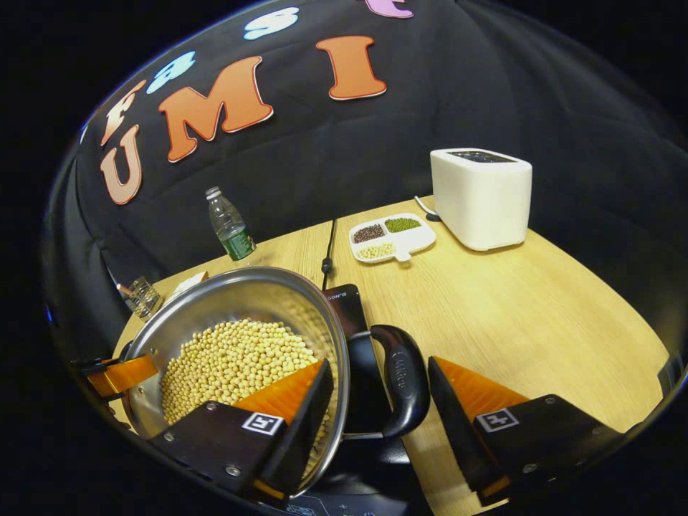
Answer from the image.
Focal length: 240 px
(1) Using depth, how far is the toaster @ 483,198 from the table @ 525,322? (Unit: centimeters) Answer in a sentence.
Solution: The table @ 525,322 lies at a distance from the toaster @ 483,198 of about 19.4 centimeters.
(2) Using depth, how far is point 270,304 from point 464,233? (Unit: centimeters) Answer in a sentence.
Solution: Point 464,233 lies at a distance from point 270,304 of about 30.4 centimeters.
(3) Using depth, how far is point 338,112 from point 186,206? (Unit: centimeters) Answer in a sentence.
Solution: Point 186,206 lies at a distance from point 338,112 of about 57.2 centimeters.
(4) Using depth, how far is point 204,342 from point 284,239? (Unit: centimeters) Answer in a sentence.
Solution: Point 284,239 lies at a distance from point 204,342 of about 40.0 centimeters.
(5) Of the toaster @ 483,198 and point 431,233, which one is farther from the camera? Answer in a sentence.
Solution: Given point 431,233 and the toaster @ 483,198, the farther one from the lens is point 431,233.
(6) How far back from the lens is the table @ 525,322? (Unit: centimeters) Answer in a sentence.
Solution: Relative to the camera, the table @ 525,322 sits at a depth of 19.2 centimeters.
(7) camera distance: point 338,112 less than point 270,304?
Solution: No
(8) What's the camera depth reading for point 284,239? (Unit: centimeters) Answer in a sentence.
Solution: The range from the camera to point 284,239 is 60.0 centimeters.
